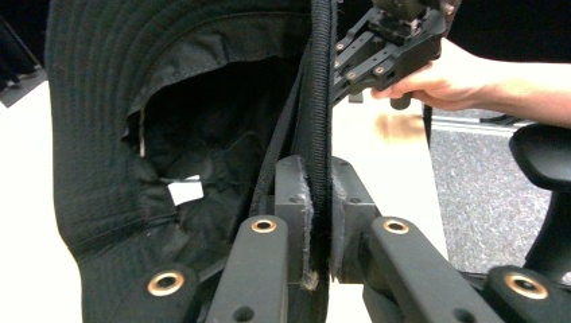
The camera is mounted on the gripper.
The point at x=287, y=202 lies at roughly 7.7 cm from the camera.
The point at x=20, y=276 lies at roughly 25.7 cm from the camera.
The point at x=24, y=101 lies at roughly 45.3 cm from the camera.
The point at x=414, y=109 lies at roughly 38.3 cm from the camera.
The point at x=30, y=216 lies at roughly 30.1 cm from the camera.
